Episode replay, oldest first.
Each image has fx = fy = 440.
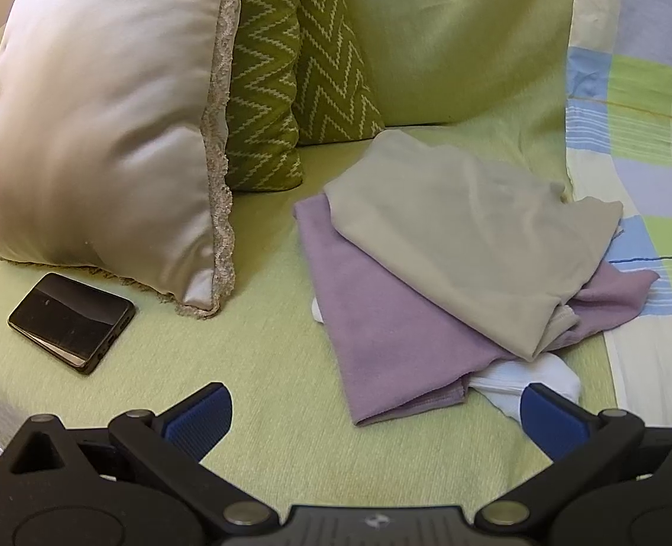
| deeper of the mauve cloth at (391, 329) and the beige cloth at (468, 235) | The beige cloth |
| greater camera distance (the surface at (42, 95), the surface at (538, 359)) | The surface at (42, 95) |
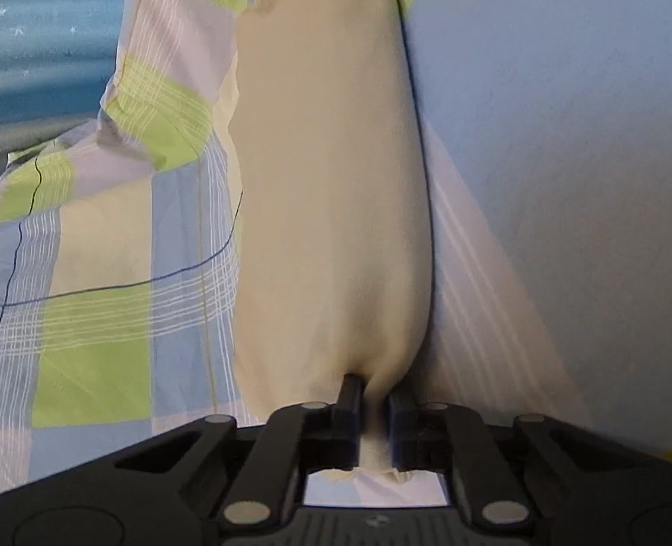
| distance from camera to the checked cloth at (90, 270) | 0.510 metres |
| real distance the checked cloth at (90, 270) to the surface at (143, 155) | 0.202 metres |
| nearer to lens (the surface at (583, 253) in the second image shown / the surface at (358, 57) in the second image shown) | The surface at (583, 253) in the second image shown |
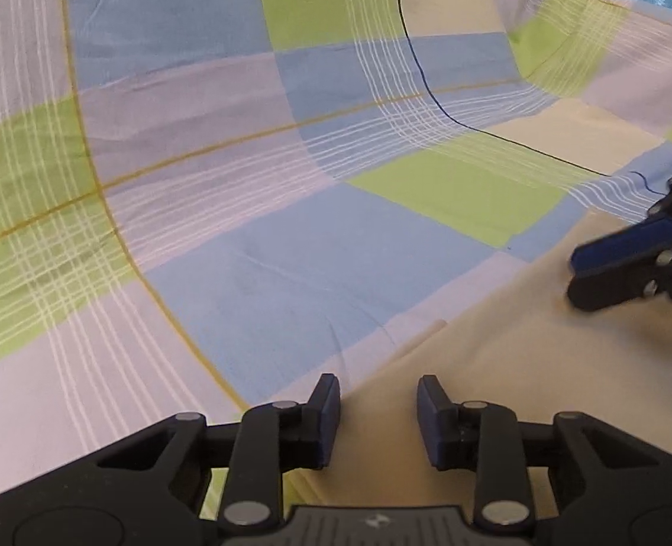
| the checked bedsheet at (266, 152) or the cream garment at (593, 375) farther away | The checked bedsheet |
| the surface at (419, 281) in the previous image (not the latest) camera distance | 0.133 metres |
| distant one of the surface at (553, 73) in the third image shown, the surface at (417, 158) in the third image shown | The surface at (553, 73) in the third image shown |
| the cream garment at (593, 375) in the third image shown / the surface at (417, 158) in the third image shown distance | 0.275 metres |
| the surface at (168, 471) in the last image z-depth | 0.070 metres |
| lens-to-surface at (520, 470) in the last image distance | 0.069 metres |
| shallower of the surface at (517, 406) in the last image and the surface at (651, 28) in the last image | The surface at (517, 406) in the last image |
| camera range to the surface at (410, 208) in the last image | 0.310 metres |
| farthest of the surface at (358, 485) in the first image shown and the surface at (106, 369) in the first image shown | The surface at (106, 369) in the first image shown |
